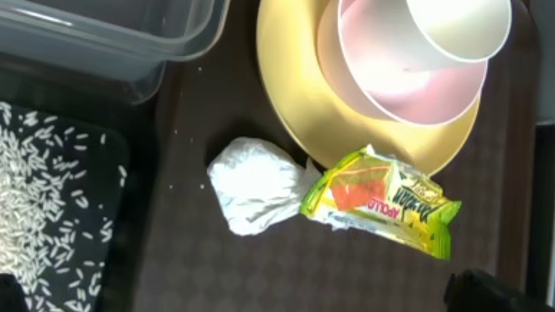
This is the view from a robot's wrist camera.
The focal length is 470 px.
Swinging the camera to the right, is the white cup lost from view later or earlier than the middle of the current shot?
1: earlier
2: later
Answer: 2: later
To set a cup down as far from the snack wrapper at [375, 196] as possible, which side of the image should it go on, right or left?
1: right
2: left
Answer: 2: left
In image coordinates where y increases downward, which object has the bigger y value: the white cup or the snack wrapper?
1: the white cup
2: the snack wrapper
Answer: 2: the snack wrapper
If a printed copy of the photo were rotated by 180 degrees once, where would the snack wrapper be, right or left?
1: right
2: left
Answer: 2: left
